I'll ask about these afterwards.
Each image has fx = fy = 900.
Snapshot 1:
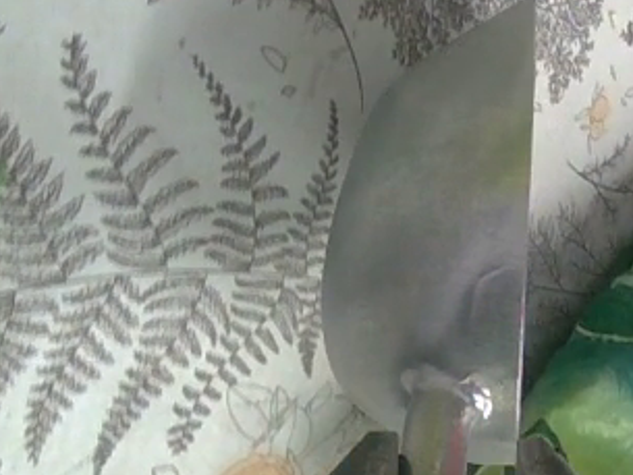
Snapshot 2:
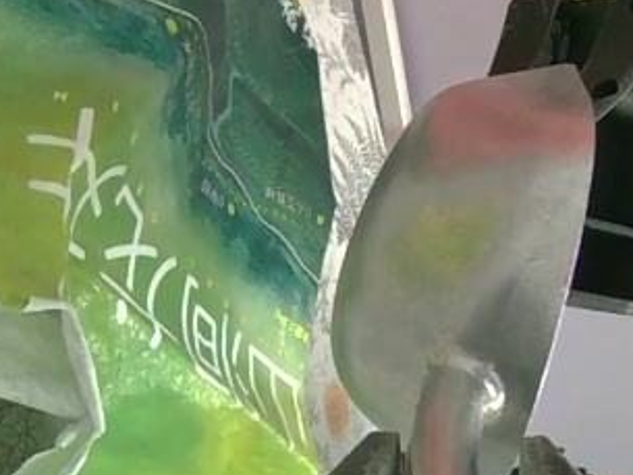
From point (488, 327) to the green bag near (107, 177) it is 14.0 cm.
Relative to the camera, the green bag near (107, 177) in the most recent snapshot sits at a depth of 25.7 cm.
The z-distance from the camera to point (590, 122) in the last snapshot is 16.6 cm.
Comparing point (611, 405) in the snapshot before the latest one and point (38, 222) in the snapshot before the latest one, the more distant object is point (611, 405) in the snapshot before the latest one.
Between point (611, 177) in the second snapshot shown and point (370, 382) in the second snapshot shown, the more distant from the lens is point (611, 177) in the second snapshot shown.
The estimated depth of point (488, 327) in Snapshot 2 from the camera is 14.8 cm.
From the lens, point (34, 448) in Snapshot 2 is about 33.2 cm away.
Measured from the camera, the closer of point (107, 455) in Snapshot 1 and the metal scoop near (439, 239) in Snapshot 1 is the metal scoop near (439, 239) in Snapshot 1.
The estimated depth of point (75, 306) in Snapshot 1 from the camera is 20.7 cm.
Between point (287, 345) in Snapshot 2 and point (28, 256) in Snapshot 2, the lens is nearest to point (28, 256) in Snapshot 2.
